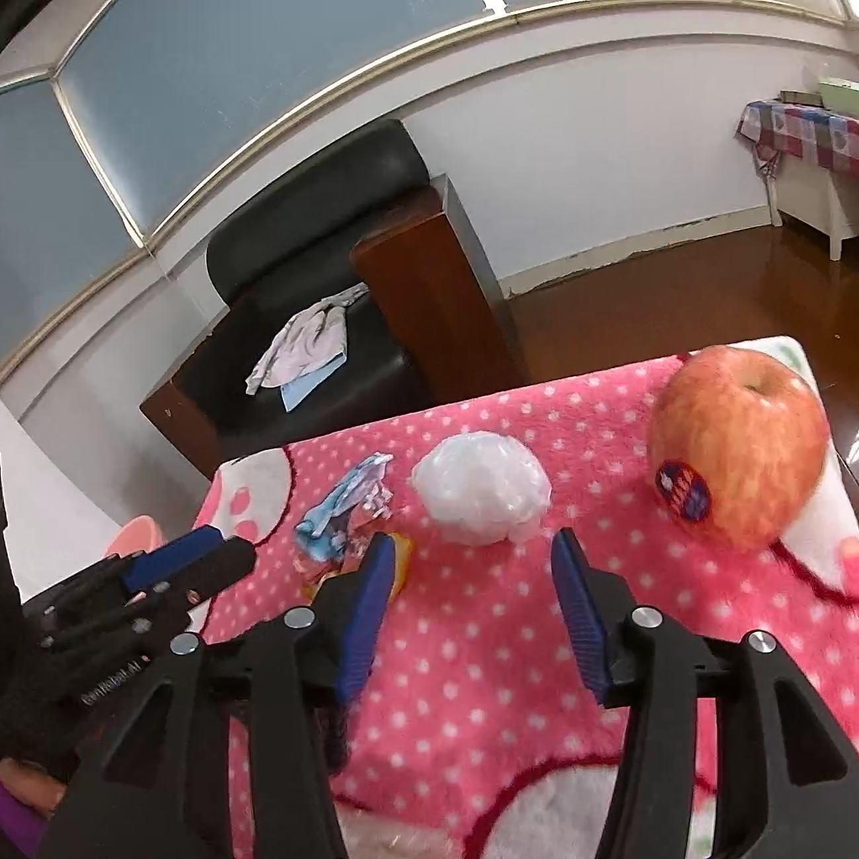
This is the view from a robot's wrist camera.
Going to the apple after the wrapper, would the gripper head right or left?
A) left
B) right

B)

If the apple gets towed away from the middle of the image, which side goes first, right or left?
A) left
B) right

B)

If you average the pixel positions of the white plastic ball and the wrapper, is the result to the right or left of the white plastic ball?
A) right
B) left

B)

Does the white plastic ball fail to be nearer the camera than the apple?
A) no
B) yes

B)

